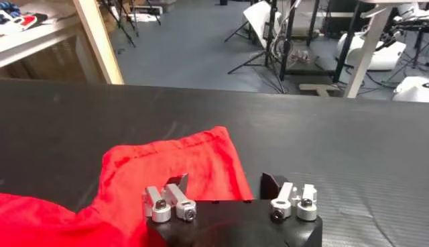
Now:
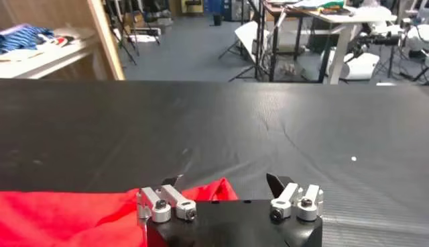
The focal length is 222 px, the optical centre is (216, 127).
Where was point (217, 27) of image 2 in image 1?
[223, 7]
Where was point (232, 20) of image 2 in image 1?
[239, 0]
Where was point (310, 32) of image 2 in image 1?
[325, 14]
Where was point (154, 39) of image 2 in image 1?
[155, 18]
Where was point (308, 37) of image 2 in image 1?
[323, 20]
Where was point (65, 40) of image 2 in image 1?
[35, 19]
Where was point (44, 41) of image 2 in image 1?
[6, 19]
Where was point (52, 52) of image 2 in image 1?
[17, 34]
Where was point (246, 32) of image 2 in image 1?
[255, 13]
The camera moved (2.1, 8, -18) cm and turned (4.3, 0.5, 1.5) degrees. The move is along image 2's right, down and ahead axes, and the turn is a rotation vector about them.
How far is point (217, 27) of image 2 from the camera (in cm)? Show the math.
In image 1: (223, 7)
Lens distortion: small
Without the rotation = (223, 7) rotated by (-4.3, -0.5, -1.5) degrees = (218, 28)
Disparity in x = 218 - 217 = 1 px, too small to triangulate
Estimated depth ≈ 495.8 cm
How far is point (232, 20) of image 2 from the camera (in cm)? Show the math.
In image 1: (239, 0)
Lens distortion: small
Without the rotation = (239, 0) rotated by (-4.3, -0.5, -1.5) degrees = (233, 21)
Disparity in x = 233 - 232 = 1 px, too small to triangulate
Estimated depth ≈ 561.6 cm
